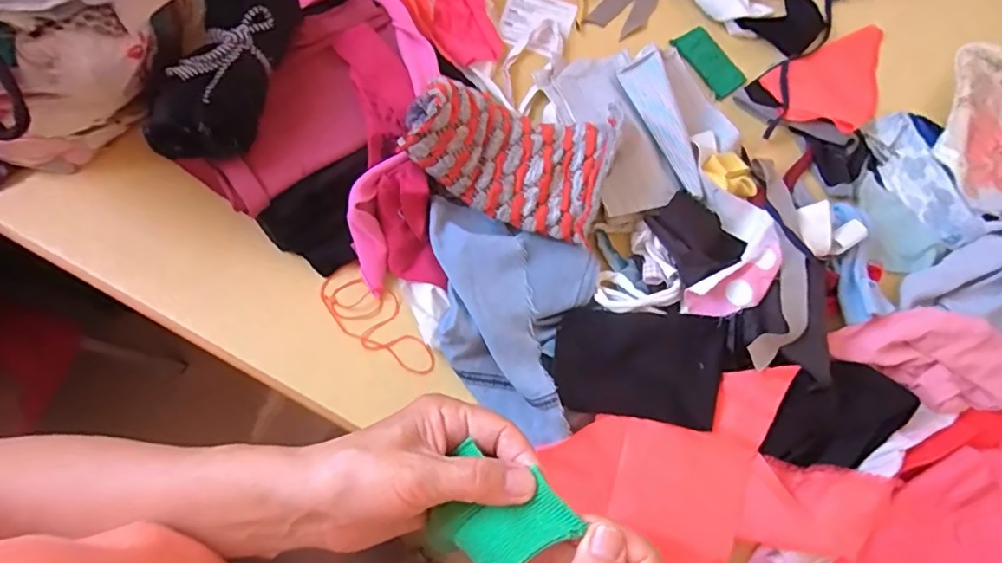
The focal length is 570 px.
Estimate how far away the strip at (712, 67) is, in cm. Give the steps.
Edges: (684, 33), (734, 92)
Physical span ≈ 10.4 cm
Apparent span = √((734 − 684)² + (92 − 33)²) = 77 px
Distance from the camera = focal length × physical span ÷ apparent span = 570 × 10.4 ÷ 77 = 77.0 cm
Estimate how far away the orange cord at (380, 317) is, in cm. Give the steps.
Edges: (321, 282), (435, 365)
Physical span ≈ 15.6 cm
Apparent span = √((435 − 321)² + (365 − 282)²) = 141 px
Distance from the camera = focal length × physical span ÷ apparent span = 570 × 15.6 ÷ 141 = 63.1 cm
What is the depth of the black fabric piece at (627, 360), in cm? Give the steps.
Edges: (555, 351), (721, 376)
Physical span ≈ 18.2 cm
Apparent span = √((721 − 555)² + (376 − 351)²) = 168 px
Distance from the camera = focal length × physical span ÷ apparent span = 570 × 18.2 ÷ 168 = 61.8 cm
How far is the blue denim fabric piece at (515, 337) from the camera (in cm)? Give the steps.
Edges: (433, 197), (567, 436)
Physical span ≈ 29.4 cm
Apparent span = √((567 − 433)² + (436 − 197)²) = 274 px
Distance from the camera = focal length × physical span ÷ apparent span = 570 × 29.4 ÷ 274 = 61.2 cm
